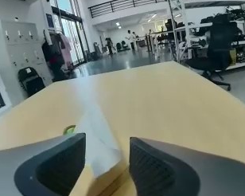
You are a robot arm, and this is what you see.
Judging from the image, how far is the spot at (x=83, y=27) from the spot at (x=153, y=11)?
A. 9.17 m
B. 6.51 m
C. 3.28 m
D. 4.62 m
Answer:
C
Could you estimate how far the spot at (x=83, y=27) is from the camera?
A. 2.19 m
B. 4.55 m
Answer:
B
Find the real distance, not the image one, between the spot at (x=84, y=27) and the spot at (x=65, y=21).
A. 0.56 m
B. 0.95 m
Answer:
B
